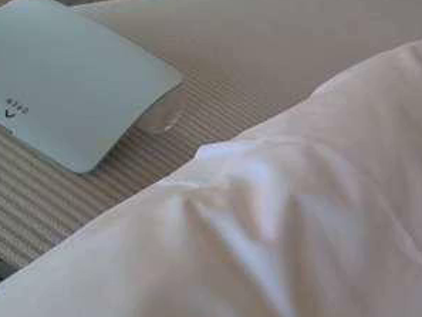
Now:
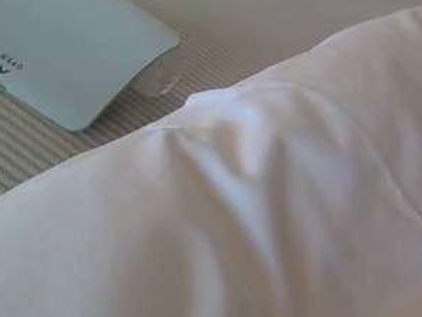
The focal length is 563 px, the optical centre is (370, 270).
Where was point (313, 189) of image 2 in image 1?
[327, 246]
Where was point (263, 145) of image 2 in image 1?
[278, 206]
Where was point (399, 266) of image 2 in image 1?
[412, 315]
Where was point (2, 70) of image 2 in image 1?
[8, 114]
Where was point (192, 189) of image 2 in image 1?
[212, 258]
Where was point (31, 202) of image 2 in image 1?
[59, 283]
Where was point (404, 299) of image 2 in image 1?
out of view
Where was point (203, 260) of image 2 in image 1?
out of view
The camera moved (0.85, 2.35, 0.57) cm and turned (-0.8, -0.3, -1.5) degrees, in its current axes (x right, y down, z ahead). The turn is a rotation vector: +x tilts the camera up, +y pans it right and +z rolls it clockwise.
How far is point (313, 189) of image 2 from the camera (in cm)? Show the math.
Match in image 1: (327, 246)
Lens distortion: small
With the camera's turn undone = (327, 246) rotated by (0.8, 0.3, 1.5) degrees = (331, 237)
Shift in y = 237 - 189 = 48 px
Pixels from centre = 237 - 270 = -33 px
Depth = (focal length · move down - pixels from centre · move ahead) / shift = (563 · 2.35 - (-33) · 0.57) / 48 = (1323.05 - (-18.81)) / 48 = 1341.86 / 48 = 28.0 cm
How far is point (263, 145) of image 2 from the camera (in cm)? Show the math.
Match in image 1: (278, 206)
Lens distortion: small
With the camera's turn undone = (278, 206) rotated by (0.8, 0.3, 1.5) degrees = (283, 196)
Shift in y = 196 - 145 = 51 px
Pixels from centre = 196 - 270 = -74 px
Depth = (focal length · move down - pixels from centre · move ahead) / shift = (563 · 2.35 - (-74) · 0.57) / 51 = (1323.05 - (-42.18)) / 51 = 1365.23 / 51 = 26.8 cm
